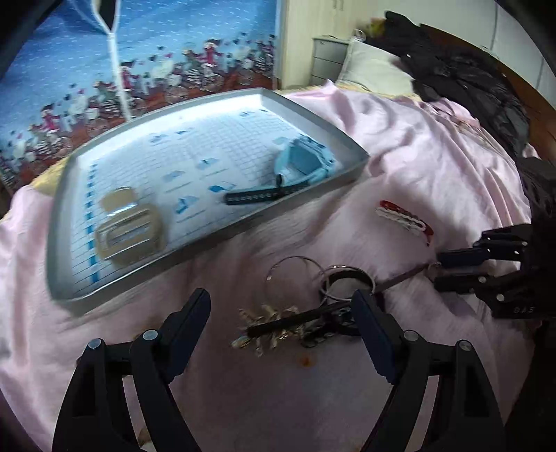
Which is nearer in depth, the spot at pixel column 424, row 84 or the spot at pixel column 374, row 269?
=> spot at pixel column 374, row 269
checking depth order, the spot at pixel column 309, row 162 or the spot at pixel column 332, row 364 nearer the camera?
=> spot at pixel column 332, row 364
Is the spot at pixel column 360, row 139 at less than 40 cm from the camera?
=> Yes.
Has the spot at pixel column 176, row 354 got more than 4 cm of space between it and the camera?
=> Yes.
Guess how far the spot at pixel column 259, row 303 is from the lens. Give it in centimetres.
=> 14.3
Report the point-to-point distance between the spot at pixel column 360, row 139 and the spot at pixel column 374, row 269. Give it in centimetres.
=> 22.1
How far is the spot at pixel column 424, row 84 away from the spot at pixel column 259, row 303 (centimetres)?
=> 92.6
